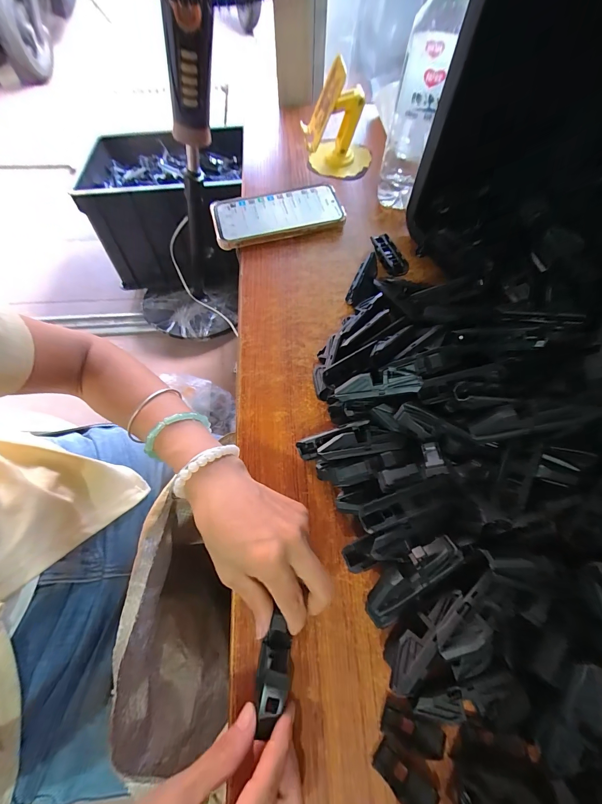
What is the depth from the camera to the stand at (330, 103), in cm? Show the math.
Opposite edges: (338, 54), (350, 179)
Actual size across the line of sight ≈ 17.5 cm
Size in the image = √((350 − 338)² + (179 − 54)²) = 126 px
Focal length ≈ 320 px
Depth = focal length × actual size ÷ size in the image = 320 × 17.5 ÷ 126 = 44.4 cm
